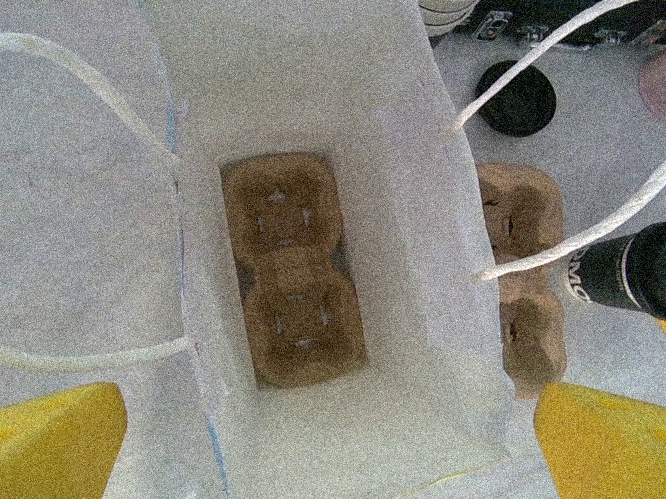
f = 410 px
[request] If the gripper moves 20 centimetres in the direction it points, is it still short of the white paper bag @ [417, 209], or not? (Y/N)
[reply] N
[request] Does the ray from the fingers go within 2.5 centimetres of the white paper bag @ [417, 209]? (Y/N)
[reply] N
